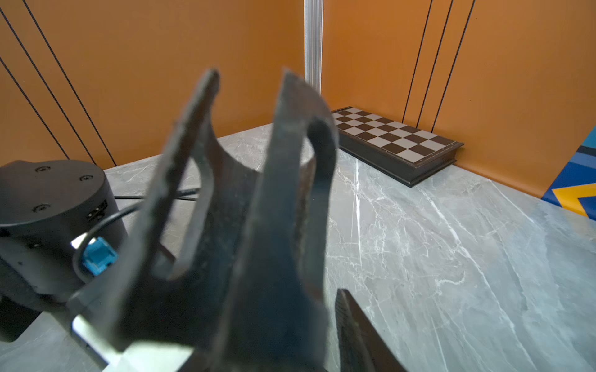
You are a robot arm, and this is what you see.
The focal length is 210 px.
In the left-right direction, how far is the chessboard seen at (x=406, y=151) from the fingers?
Answer:
right 217 millimetres
Would a 600 millimetres advance of the TCP along its approach vector fall short of the chessboard seen at (x=406, y=151)? (Y/N)
Answer:
N
